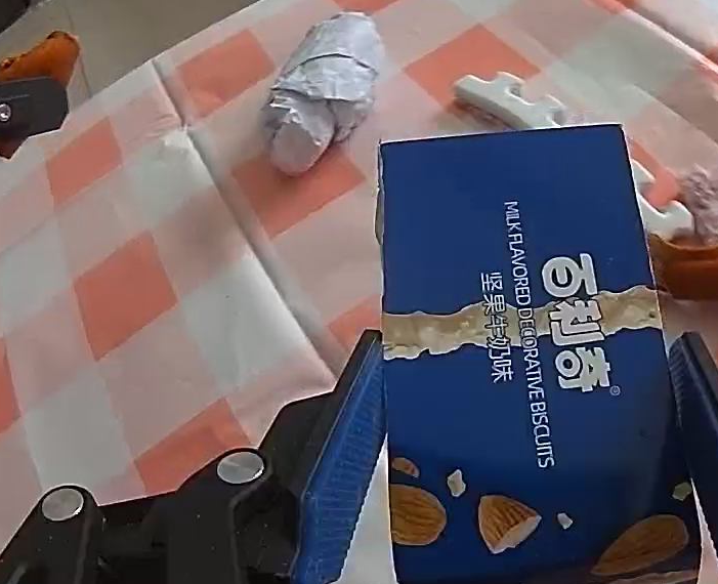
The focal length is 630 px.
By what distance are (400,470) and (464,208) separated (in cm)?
5.2

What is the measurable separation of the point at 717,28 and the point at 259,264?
10.91 inches

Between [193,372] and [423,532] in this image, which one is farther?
[193,372]

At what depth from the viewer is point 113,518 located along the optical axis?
8.4 cm

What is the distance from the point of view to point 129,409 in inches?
10.98

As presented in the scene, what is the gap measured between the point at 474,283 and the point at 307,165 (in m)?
0.209

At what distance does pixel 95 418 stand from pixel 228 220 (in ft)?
0.393

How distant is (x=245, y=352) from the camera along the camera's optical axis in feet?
0.911

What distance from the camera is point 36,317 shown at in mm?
322

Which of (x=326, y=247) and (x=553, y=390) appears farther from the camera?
(x=326, y=247)

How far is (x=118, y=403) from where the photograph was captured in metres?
0.282

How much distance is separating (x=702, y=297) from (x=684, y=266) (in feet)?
0.049

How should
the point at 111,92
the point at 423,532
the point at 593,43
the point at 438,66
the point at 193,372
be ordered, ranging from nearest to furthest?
the point at 423,532 < the point at 193,372 < the point at 593,43 < the point at 438,66 < the point at 111,92

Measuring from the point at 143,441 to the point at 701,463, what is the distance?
240 mm

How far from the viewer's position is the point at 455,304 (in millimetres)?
114

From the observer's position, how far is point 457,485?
0.336 feet

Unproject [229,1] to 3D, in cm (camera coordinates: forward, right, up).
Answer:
(93.8, -23.1, 45.1)

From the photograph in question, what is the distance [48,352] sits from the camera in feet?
1.009

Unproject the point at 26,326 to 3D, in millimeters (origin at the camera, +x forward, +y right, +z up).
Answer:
(321, -190, -26)

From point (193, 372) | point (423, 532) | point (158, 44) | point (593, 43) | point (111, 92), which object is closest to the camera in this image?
point (423, 532)

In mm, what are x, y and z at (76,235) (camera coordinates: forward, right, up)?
(343, -168, 26)

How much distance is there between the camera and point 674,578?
0.302 ft

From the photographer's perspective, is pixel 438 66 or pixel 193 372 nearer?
pixel 193 372
